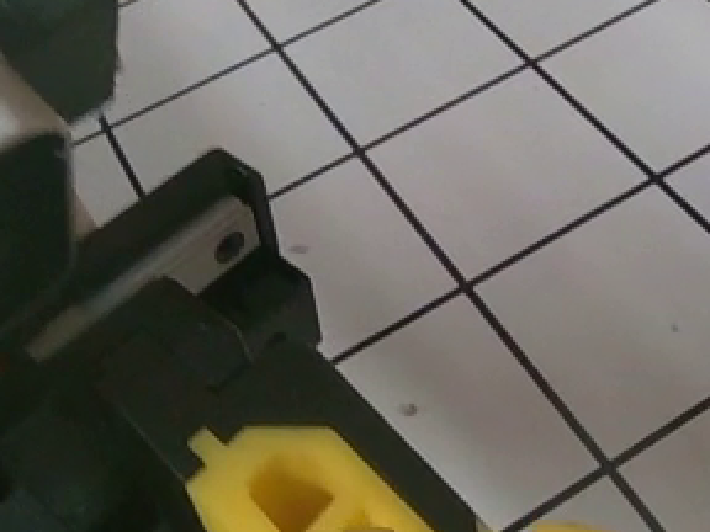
Of the spot at pixel (x=689, y=326) and the spot at pixel (x=484, y=112), the more distant from the viewpoint is the spot at pixel (x=484, y=112).
Relative to the camera, the spot at pixel (x=284, y=373) sits at a depth of 13.7 cm.
The distance from the spot at pixel (x=166, y=466) to the spot at pixel (x=388, y=259) is 30.2 cm.
